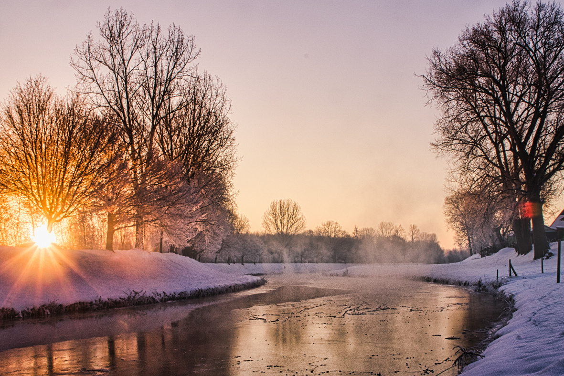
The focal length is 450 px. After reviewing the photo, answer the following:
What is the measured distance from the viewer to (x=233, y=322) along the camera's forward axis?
15.5m

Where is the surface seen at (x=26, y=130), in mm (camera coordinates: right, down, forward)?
(-13003, -2907, 23301)

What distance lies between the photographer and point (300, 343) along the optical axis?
11349 mm

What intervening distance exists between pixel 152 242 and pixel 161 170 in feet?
44.4

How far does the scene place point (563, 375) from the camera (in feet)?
16.1

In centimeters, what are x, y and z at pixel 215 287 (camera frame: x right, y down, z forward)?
(-401, 606, 2762)

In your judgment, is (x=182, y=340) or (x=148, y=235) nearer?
(x=182, y=340)

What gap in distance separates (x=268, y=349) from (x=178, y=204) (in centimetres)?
1922

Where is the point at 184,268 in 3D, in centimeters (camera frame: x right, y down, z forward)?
(-628, 516, 2933)

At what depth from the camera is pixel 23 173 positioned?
23.3 meters

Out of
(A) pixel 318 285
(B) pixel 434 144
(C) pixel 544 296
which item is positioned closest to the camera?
(C) pixel 544 296

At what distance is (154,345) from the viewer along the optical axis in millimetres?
11439

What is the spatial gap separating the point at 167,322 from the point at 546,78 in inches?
941

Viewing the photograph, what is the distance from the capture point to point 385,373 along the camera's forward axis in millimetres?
8328

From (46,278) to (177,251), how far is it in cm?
2118

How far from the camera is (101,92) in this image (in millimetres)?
29815

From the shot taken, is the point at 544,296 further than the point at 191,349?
Yes

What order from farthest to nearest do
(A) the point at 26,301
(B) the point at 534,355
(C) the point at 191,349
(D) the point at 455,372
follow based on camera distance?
(A) the point at 26,301, (C) the point at 191,349, (D) the point at 455,372, (B) the point at 534,355

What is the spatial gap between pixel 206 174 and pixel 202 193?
2.52 meters

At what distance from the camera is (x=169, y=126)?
33.0m

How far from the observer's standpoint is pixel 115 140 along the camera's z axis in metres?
25.8

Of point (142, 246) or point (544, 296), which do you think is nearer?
point (544, 296)

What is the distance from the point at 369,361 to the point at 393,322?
5.34m
